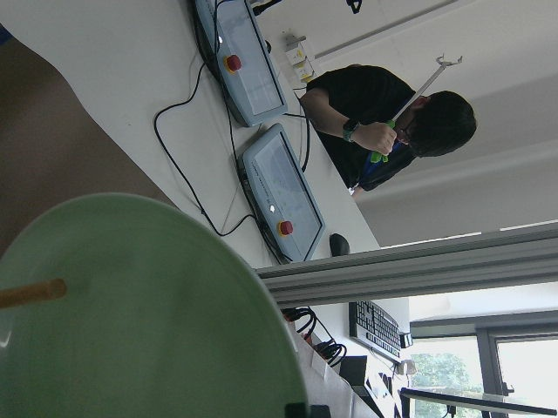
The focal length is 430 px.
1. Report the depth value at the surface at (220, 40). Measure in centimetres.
About 81.1 centimetres from the camera.
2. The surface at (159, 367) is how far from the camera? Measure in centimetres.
Depth: 19.0 centimetres.
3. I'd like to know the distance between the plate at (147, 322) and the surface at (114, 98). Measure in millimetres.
Roughly 471 millimetres.
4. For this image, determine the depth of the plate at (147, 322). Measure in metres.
Depth: 0.194 metres.
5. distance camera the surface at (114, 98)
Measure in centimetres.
Somewhere near 57.3 centimetres.
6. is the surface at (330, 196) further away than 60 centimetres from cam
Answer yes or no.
Yes.
